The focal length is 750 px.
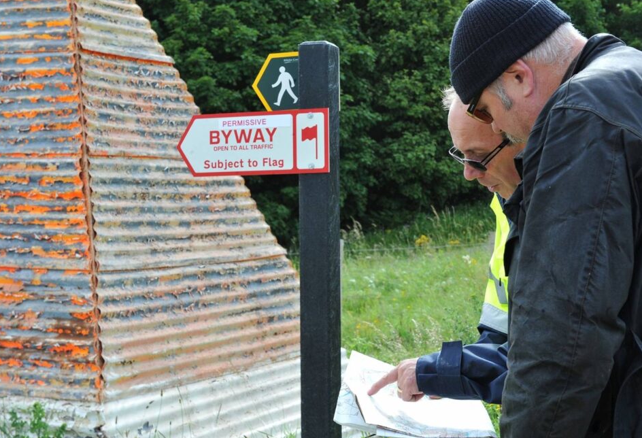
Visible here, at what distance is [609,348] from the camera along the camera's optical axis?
148cm

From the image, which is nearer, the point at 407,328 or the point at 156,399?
the point at 156,399

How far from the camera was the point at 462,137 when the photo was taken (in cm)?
257

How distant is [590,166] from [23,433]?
126 inches

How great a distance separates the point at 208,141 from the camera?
2673 mm

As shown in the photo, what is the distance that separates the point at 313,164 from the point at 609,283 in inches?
50.4

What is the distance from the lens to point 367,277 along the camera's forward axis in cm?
900

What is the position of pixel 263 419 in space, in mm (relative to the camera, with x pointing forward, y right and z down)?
(4323, -329, 1148)

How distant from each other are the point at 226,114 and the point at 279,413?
234 centimetres

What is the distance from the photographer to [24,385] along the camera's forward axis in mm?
3850

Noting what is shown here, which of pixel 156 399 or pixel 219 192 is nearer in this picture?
pixel 156 399

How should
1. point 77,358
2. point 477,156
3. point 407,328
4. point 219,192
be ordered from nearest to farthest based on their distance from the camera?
point 477,156, point 77,358, point 219,192, point 407,328

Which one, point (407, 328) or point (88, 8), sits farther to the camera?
point (407, 328)

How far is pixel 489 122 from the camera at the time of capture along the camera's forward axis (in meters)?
1.96

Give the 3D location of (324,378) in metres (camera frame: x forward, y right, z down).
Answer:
(2.59, 0.01, 0.55)

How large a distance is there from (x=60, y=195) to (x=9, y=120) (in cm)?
57

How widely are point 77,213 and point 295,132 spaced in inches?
68.9

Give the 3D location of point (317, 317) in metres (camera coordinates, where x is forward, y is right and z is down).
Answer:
(2.58, -0.01, 0.34)

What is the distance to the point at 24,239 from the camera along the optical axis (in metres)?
3.93

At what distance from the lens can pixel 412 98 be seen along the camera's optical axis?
19.2 m

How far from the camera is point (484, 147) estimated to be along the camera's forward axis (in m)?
2.57

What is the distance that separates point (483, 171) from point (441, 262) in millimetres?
6958

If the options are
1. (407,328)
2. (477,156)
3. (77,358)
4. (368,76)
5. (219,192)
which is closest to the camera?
(477,156)
